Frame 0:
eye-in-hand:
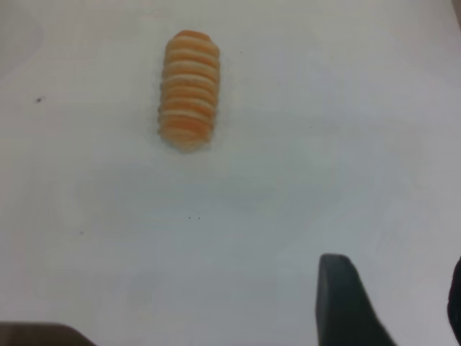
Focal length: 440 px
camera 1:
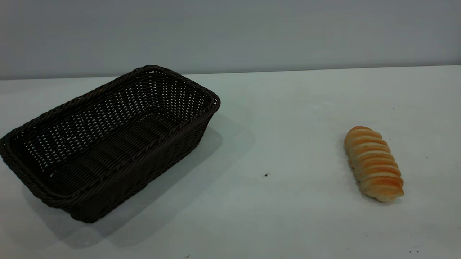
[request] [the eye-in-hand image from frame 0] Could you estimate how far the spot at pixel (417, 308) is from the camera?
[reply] Approx. 41.3 cm
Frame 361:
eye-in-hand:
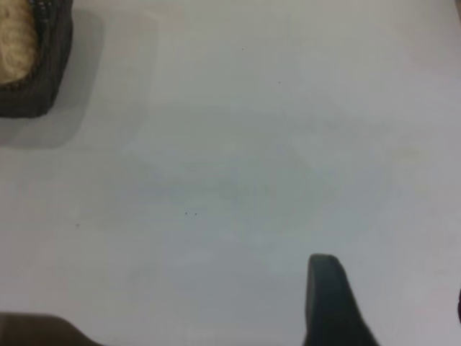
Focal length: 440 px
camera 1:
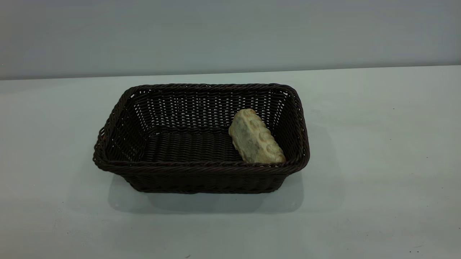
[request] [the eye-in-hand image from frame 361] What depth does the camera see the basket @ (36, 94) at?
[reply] Approx. 42.2 cm
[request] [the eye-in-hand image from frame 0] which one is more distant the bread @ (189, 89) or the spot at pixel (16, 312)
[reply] The bread @ (189, 89)
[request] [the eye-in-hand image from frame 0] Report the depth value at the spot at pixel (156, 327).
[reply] Approx. 40.0 cm
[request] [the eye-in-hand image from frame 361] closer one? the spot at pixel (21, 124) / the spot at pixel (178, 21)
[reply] The spot at pixel (21, 124)
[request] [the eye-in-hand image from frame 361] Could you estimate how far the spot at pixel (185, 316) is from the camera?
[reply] Approx. 40.4 cm
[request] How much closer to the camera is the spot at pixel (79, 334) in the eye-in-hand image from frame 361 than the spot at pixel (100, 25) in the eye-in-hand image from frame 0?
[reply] 16.6 cm
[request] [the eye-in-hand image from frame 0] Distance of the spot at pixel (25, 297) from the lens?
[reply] Approx. 40.9 cm
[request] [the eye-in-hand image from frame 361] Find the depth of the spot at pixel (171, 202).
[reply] Approx. 45.2 cm
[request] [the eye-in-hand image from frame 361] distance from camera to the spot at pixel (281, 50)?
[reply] Approx. 54.6 cm
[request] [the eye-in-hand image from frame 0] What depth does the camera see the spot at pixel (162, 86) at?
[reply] Approx. 48.2 cm
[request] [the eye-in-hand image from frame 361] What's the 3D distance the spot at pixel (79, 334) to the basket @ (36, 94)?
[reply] Approx. 22.7 cm
